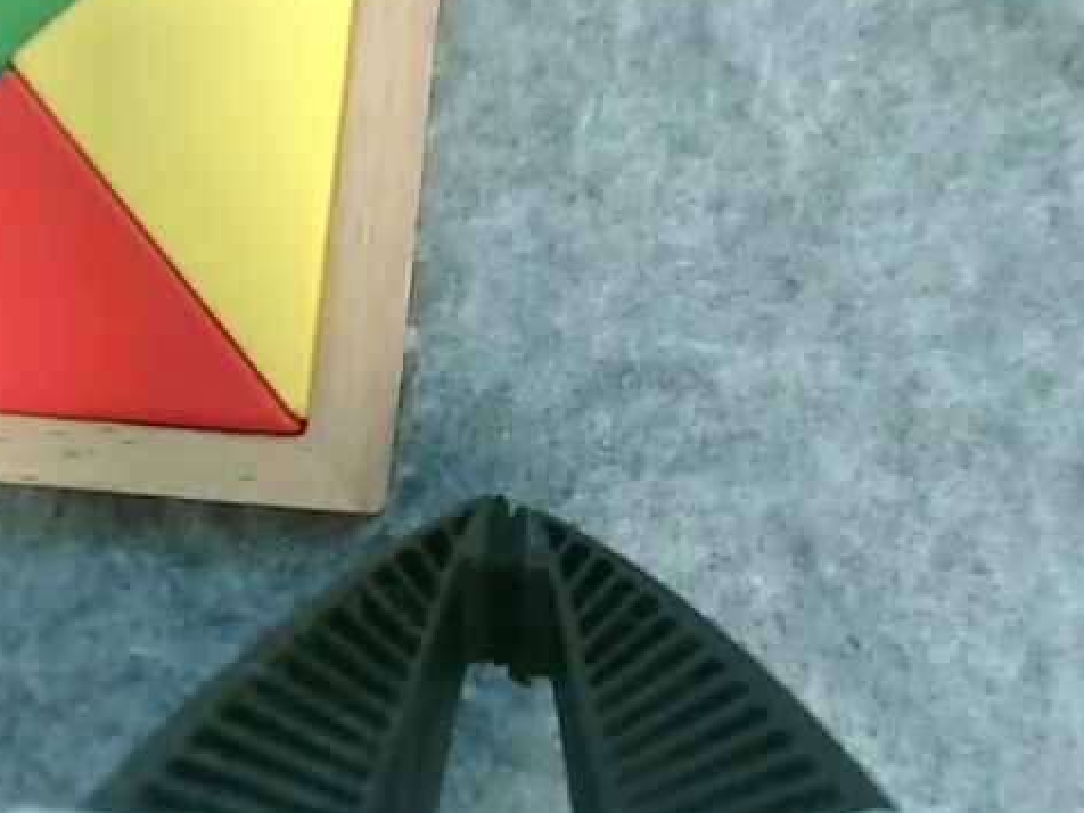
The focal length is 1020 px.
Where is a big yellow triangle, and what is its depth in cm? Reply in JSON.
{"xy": [192, 71], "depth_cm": 14.2}
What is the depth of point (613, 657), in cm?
9.7
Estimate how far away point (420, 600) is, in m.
0.11
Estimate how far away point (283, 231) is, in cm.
13.8
